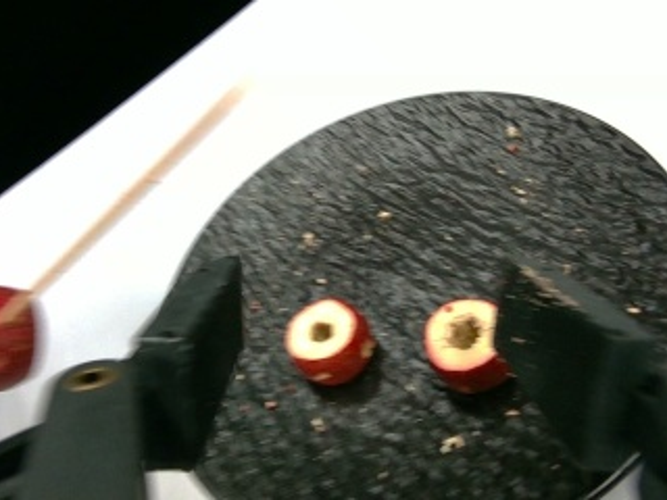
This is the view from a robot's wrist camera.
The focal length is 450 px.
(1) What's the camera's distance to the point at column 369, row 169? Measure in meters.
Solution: The depth is 0.231 m.
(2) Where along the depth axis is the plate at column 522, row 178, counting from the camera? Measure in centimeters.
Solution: About 18.8 cm.
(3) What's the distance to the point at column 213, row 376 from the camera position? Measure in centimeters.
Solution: 8.0 cm or so.
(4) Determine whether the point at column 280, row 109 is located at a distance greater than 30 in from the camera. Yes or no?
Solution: no
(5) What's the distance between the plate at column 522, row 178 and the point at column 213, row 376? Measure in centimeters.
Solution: About 15.6 cm apart.
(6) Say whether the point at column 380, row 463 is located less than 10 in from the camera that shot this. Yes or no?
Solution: yes
